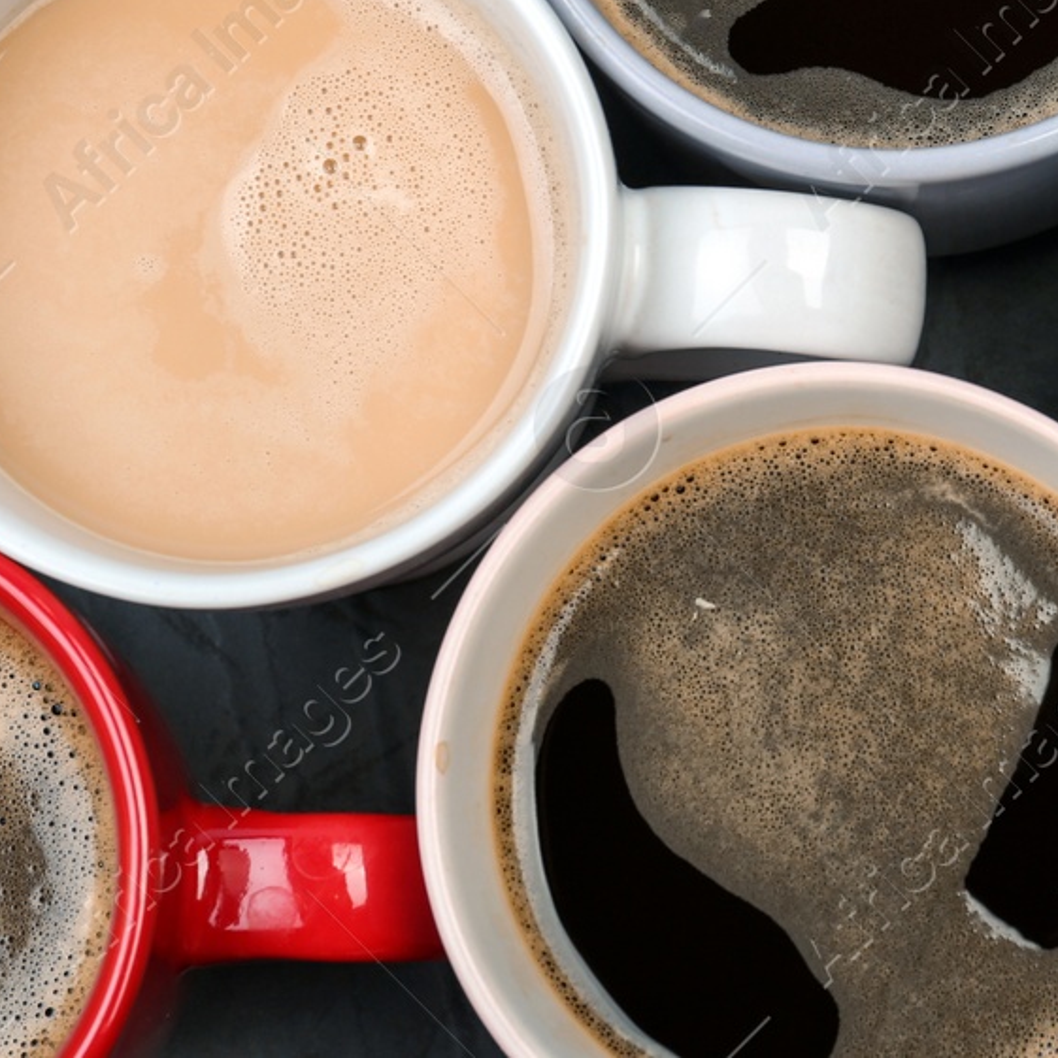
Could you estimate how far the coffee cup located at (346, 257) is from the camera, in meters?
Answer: About 0.418 m.
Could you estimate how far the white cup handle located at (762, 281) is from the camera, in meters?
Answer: About 0.392 m.
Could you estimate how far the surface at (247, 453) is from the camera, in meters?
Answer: About 0.413 m.
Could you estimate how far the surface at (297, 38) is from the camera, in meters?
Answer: About 0.421 m.
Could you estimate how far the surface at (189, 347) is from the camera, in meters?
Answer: About 0.415 m.
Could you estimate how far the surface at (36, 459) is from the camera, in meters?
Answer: About 0.412 m.
